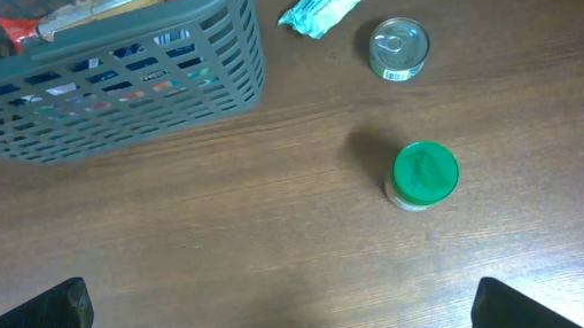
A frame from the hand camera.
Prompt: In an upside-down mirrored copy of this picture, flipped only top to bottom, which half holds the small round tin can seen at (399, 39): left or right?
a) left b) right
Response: b

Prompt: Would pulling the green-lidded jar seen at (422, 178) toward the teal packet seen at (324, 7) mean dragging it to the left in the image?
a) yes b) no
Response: a

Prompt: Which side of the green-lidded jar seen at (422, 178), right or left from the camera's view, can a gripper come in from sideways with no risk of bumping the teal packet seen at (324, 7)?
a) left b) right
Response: b

